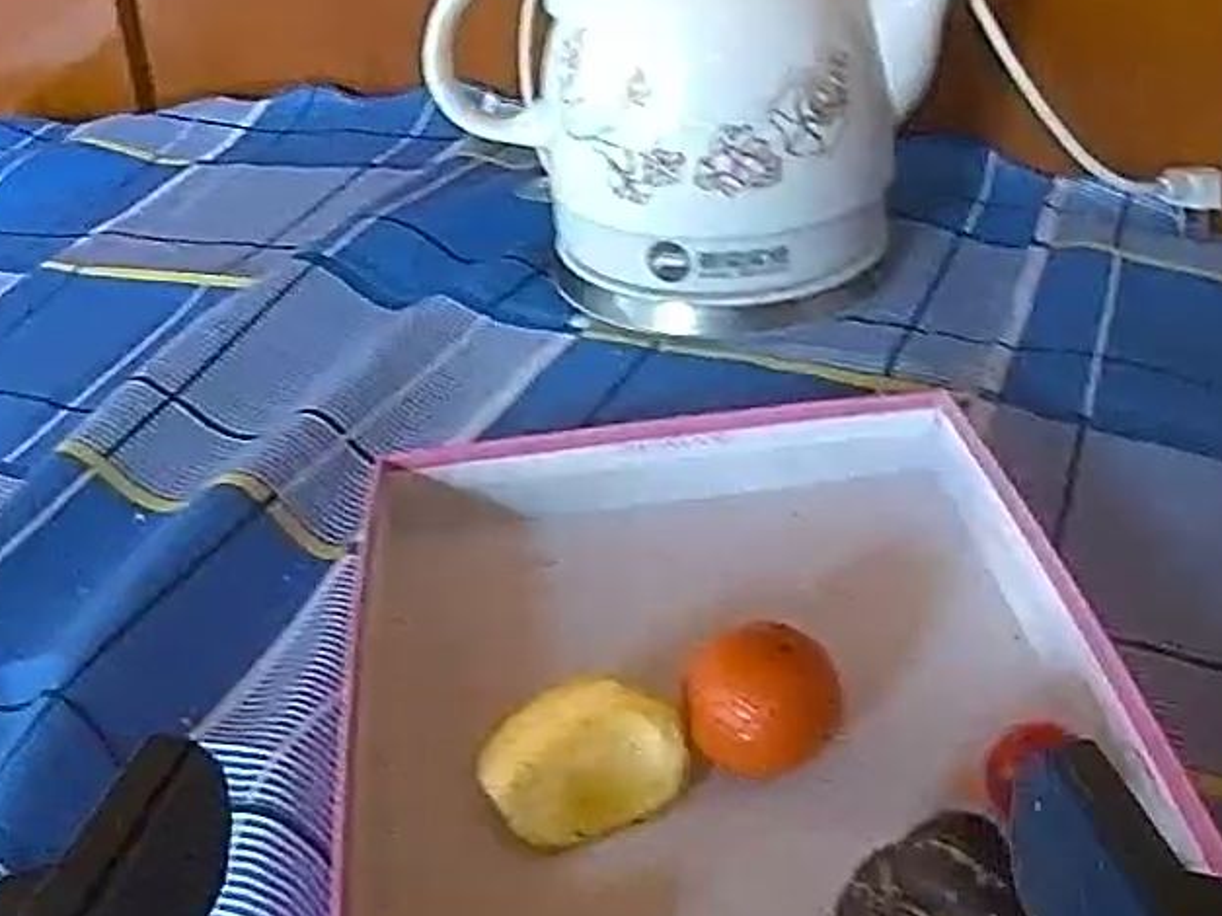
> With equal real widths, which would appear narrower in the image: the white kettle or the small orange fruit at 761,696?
the white kettle
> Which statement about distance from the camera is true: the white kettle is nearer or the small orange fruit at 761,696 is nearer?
the small orange fruit is nearer
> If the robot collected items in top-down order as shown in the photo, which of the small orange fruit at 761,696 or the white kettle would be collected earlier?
the white kettle
